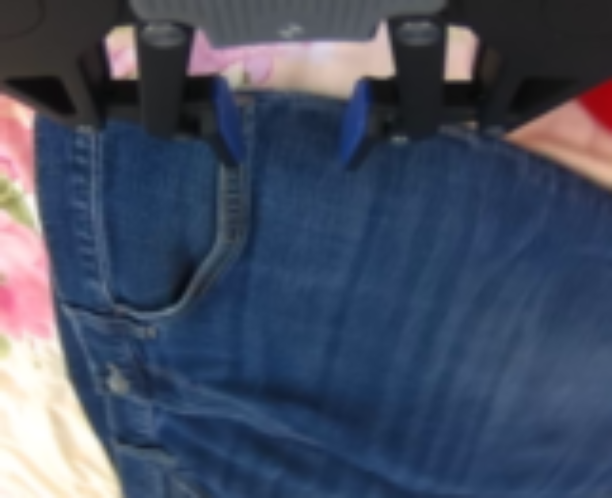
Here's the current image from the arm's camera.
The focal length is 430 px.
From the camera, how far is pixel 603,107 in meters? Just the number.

0.155

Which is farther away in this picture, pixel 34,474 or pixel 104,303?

pixel 34,474

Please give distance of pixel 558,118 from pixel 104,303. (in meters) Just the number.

0.250

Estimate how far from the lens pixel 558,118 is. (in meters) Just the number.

0.170

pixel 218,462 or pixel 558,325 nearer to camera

pixel 558,325

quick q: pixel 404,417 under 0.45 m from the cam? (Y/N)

Y

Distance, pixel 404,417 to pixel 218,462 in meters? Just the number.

0.154

